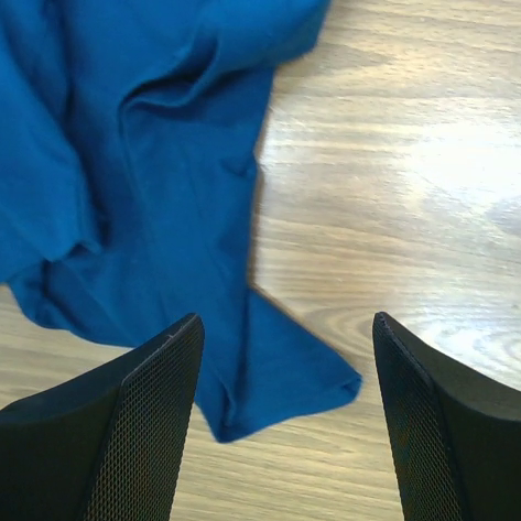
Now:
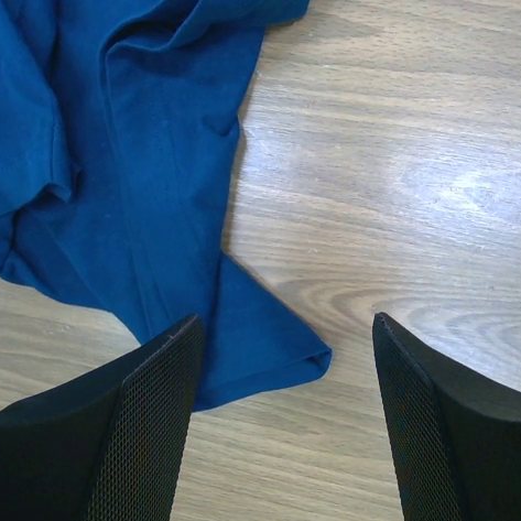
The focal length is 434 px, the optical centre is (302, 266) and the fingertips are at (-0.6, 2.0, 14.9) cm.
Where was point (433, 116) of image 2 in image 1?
[449, 142]
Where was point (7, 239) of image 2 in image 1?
[39, 287]
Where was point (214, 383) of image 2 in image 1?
[250, 411]
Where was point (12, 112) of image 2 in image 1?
[37, 172]
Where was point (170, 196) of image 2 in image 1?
[193, 238]
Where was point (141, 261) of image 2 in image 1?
[171, 303]
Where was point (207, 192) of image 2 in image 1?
[230, 232]
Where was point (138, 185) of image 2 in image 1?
[161, 229]
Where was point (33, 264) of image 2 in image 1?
[66, 309]
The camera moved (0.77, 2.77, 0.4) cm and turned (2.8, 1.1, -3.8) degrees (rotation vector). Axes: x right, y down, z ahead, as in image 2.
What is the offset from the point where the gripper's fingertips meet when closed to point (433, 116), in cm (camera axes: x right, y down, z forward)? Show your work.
Same point in image 1: (449, 142)
Lens distortion: small
Corrected for the turn = (449, 142) rotated by (-2.8, -1.1, 3.8) degrees = (445, 175)
Disparity in y = 175 − 116 = 59 px
Pixels from centre = 175 − 266 = -91 px
Depth = (focal length × move down − pixels from centre × move ahead) ÷ disparity = (434 × 2.77 − (-91) × 0.4) ÷ 59 = (1202.18 − (-36.4)) ÷ 59 = 1238.58 ÷ 59 = 21.0 cm
Right of the camera = (x − centre x) × depth ÷ focal length = (433 − 302) × 21.0 ÷ 434 = 6.3 cm
Down from the camera = (y − centre y) × depth ÷ focal length = (116 − 266) × 21.0 ÷ 434 = -7.3 cm
Offset = (right, down, depth) − fingertips = (6.3, -7.3, 21.0) − (-0.6, 2.0, 14.9) = (6.9, -9.3, 6.1) cm
Between the fingers? no
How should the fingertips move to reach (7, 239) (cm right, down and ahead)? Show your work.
Same point in image 1: (39, 287)
Lens distortion: small
Corrected for the turn = (39, 287) rotated by (-2.8, -1.1, 3.8) degrees = (25, 291)
Disparity in y = 291 − 239 = 52 px
Pixels from centre = 291 − 266 = 25 px
Depth = (focal length × move down − pixels from centre × move ahead) ÷ disparity = (434 × 2.77 − 25 × 0.4) ÷ 52 = (1202.18 − 10) ÷ 52 = 1192.18 ÷ 52 = 22.9 cm
Right of the camera ≈ -15.8 cm
Down from the camera ≈ -1.5 cm
Offset = (right, down, depth) − fingertips = (-15.8, -1.5, 22.9) − (-0.6, 2.0, 14.9) = (-15.2, -3.5, 8.0) cm
Between the fingers? no
